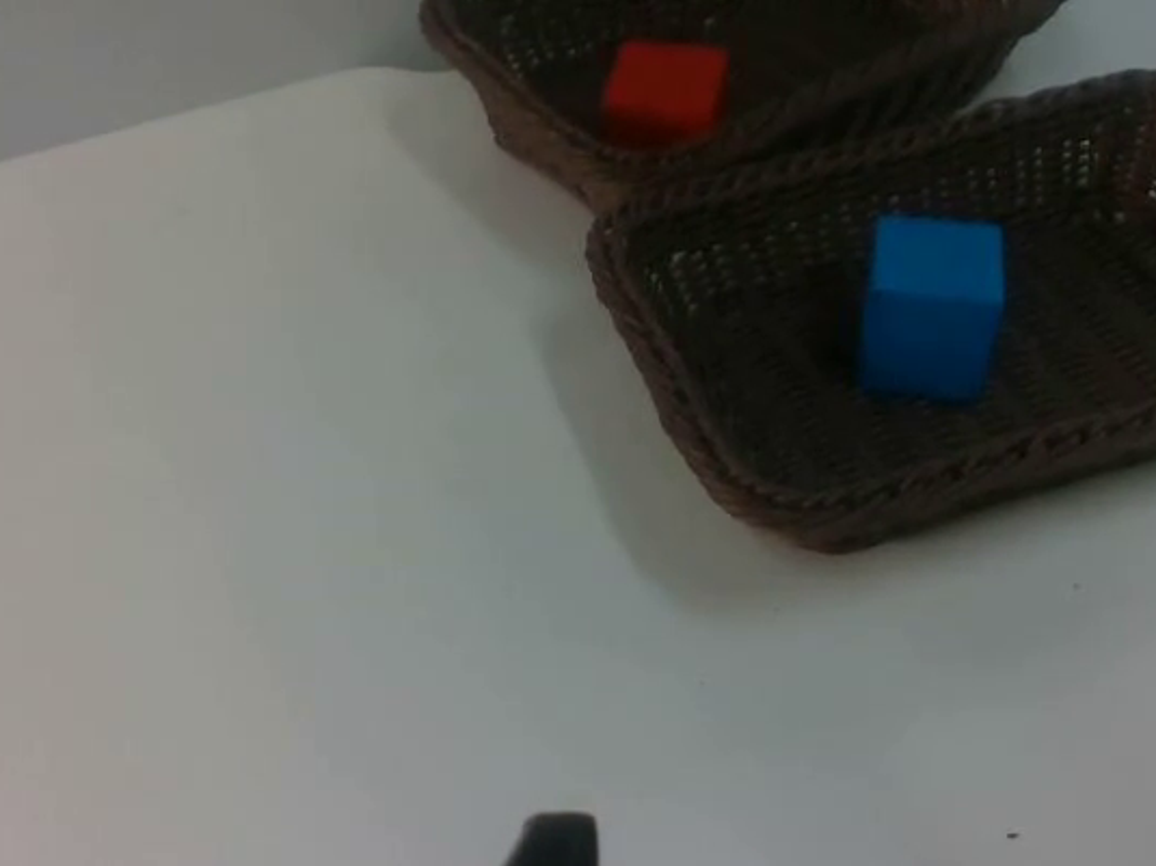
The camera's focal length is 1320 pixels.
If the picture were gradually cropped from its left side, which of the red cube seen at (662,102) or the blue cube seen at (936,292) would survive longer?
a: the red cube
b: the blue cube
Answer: b
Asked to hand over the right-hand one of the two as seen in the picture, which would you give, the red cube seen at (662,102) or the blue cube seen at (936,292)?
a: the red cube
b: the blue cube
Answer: b
